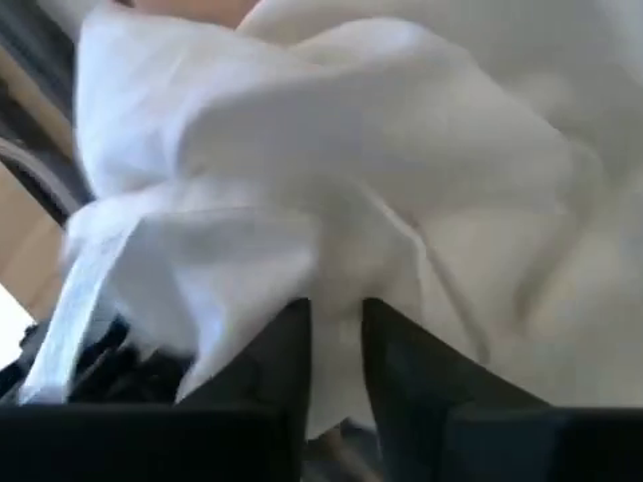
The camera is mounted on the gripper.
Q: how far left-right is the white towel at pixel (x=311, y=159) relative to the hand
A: left by 0.7 centimetres
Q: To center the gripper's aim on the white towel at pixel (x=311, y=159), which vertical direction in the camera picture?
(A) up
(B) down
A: (A)
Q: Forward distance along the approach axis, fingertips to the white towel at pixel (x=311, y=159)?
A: 1.6 centimetres
